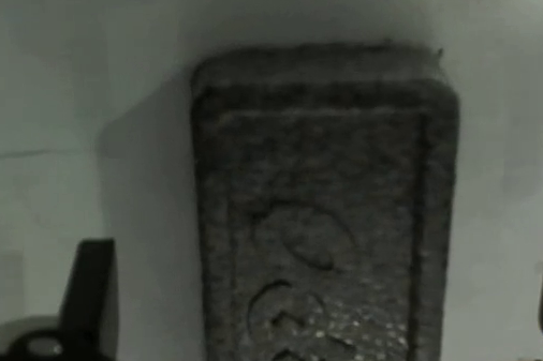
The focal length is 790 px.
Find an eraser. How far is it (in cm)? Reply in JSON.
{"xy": [323, 163], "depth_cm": 15.8}
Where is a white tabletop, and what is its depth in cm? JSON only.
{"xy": [23, 45], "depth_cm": 18.1}
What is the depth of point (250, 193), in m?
0.163
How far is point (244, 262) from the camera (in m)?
0.170
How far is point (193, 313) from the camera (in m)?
0.203
